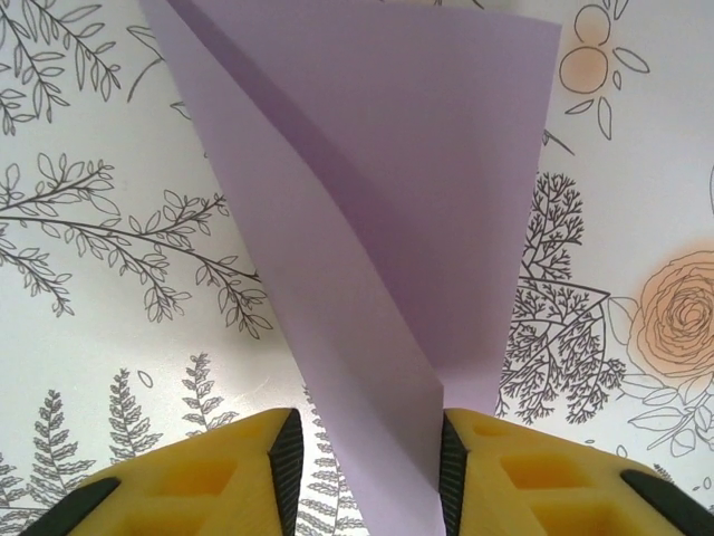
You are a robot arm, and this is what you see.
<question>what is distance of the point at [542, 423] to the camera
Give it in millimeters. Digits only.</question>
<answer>127</answer>
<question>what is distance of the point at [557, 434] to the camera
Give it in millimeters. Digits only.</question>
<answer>129</answer>
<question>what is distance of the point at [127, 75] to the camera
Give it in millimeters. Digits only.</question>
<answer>95</answer>
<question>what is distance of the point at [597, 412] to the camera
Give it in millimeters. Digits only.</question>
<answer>129</answer>
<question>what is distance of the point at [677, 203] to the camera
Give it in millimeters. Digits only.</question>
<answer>117</answer>
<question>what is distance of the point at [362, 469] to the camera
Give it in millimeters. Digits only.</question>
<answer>116</answer>
